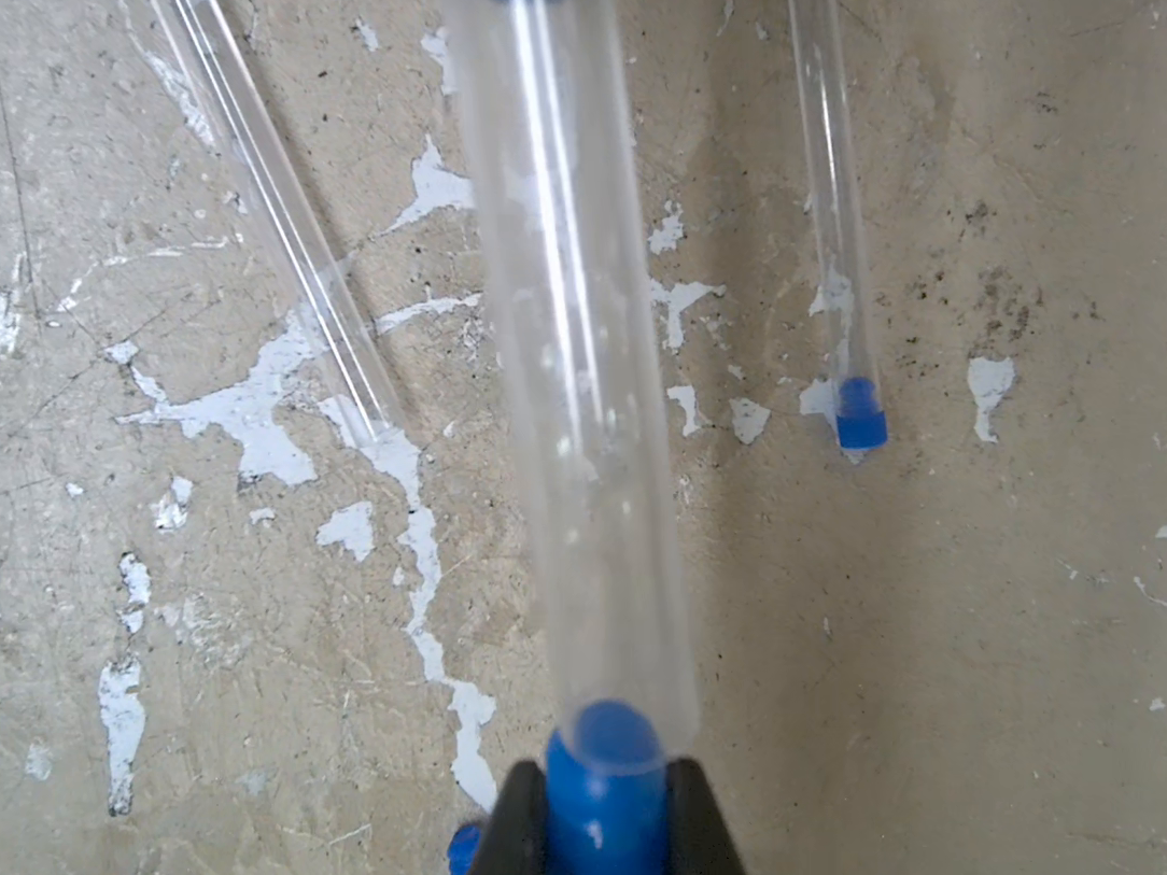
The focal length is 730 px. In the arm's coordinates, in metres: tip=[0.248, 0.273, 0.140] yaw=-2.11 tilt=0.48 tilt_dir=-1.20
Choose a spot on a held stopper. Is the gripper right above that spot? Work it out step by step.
Held stopper: pixel (602, 856)
Going straight down, the gripper lands at: (600, 805)
Offset right in the picture ≈ -0.005 m
Offset up in the picture ≈ 0.005 m (measured parallel to the ground, though from here the point appears below the landing spot)
Picture right, in the arm's axes = (cos(yaw), sin(yaw)) = (cos(-2.11), sin(-2.11)) = (-0.513, -0.858)
Picture up, in the arm's axes = (-sin(yaw), cos(yaw)) = (0.858, -0.513)
Move = offset right * picture right + offset up * picture up = -0.005 * (-0.513, -0.858) + 0.005 * (0.858, -0.513) = (0.007, 0.002) m
Goal = tip + move = (0.248, 0.273) + (0.007, 0.002) = (0.255, 0.275) m
Distance to move = sqrt(0.007^2 + 0.002^2) = 0.007 m
Lined up (within 0.02 m)? 0.007 < 0.02, so yes
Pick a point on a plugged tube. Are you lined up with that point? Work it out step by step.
Plugged tube: pixel (825, 140)
Going straight down, the gripper lands at: (600, 805)
Offset right in the picture ≈ 0.115 m
Offset up in the picture ≈ 0.115 m
Picture right, in the arm's axes = (cos(yaw), sin(yaw)) = (cos(-2.11), sin(-2.11)) = (-0.513, -0.858)
Picture up, in the arm's axes = (-sin(yaw), cos(yaw)) = (0.858, -0.513)
Move = offset right * picture right + offset up * picture up = 0.115 * (-0.513, -0.858) + 0.115 * (0.858, -0.513) = (0.040, -0.158) m
Goal = tip + move = (0.248, 0.273) + (0.040, -0.158) = (0.288, 0.115) m
Distance to move = sqrt(0.040^2 + (-0.158)^2) = 0.163 m
Lined up (within 0.02 m)? 0.163 >= 0.02, so no
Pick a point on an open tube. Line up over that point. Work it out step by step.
Open tube: pixel (238, 120)
Going straight down, the gripper lands at: (600, 805)
Offset right in the picture ≈ -0.059 m
Offset up in the picture ≈ 0.108 m
Picture right, in the arm's axes = (cos(yaw), sin(yaw)) = (cos(-2.11), sin(-2.11)) = (-0.513, -0.858)
Picture up, in the arm's axes = (-sin(yaw), cos(yaw)) = (0.858, -0.513)
Move = offset right * picture right + offset up * picture up = -0.059 * (-0.513, -0.858) + 0.108 * (0.858, -0.513) = (0.123, -0.005) m
Goal = tip + move = (0.248, 0.273) + (0.123, -0.005) = (0.371, 0.268) m
Distance to move = sqrt(0.123^2 + (-0.005)^2) = 0.123 m
Lined up already (within 0.02 m)? 0.123 >= 0.02, so no
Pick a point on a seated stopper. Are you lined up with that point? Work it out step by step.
Seated stopper: pixel (861, 415)
Going straight down, the gripper lands at: (600, 805)
Offset right in the picture ≈ 0.125 m
Offset up in the picture ≈ 0.032 m
Picture right, in the arm's axes = (cos(yaw), sin(yaw)) = (cos(-2.11), sin(-2.11)) = (-0.513, -0.858)
Picture up, in the arm's axes = (-sin(yaw), cos(yaw)) = (0.858, -0.513)
Move = offset right * picture right + offset up * picture up = 0.125 * (-0.513, -0.858) + 0.032 * (0.858, -0.513) = (-0.037, -0.124) m
Goal = tip + move = (0.248, 0.273) + (-0.037, -0.124) = (0.211, 0.149) m
Distance to move = sqrt((-0.037)^2 + (-0.124)^2) = 0.129 m
Lined up (within 0.02 m)? 0.129 >= 0.02, so no
